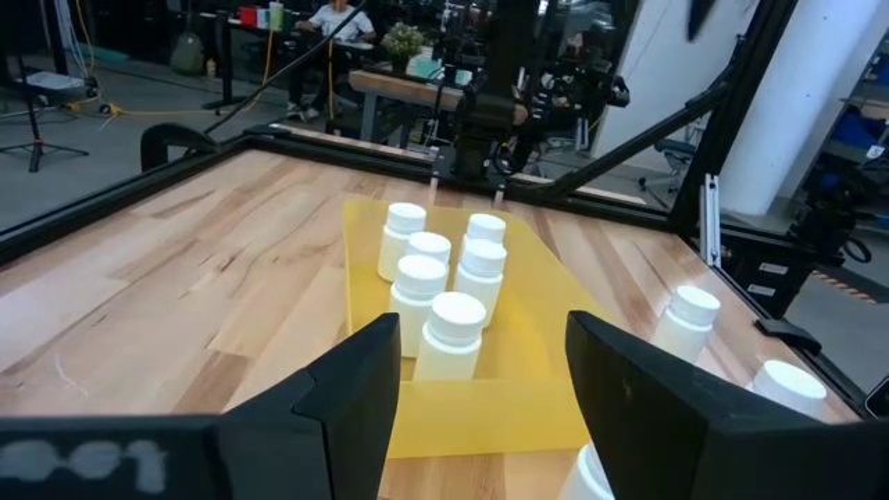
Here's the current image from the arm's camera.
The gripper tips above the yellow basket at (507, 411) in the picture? Yes.
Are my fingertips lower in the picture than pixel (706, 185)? Yes.
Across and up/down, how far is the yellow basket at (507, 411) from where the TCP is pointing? Approximately 2.4 cm to the right and 11.7 cm down.
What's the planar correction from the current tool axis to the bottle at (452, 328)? The sideways and vertical offset from the gripper's axis to the bottle at (452, 328) is 0.8 cm to the left and 8.0 cm down.
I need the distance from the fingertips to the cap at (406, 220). I'd put it at 31.1 cm.
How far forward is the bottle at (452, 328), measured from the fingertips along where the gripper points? Around 14.6 cm to go.
